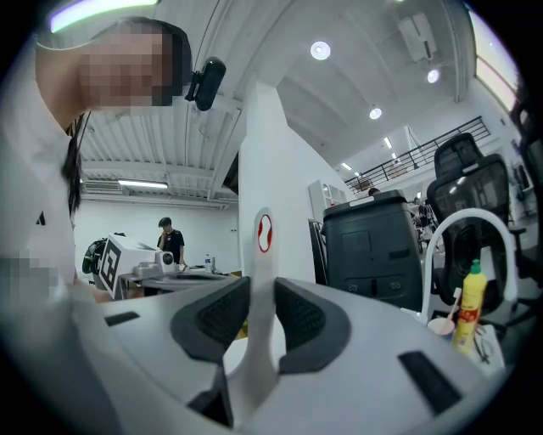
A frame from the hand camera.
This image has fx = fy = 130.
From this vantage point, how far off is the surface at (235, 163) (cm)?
approx. 251 centimeters
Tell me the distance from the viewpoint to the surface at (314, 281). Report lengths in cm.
approx. 57 centimeters
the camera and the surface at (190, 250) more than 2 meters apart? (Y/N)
Y
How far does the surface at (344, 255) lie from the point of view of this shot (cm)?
approx. 64 centimeters
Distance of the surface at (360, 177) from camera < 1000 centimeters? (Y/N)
Y
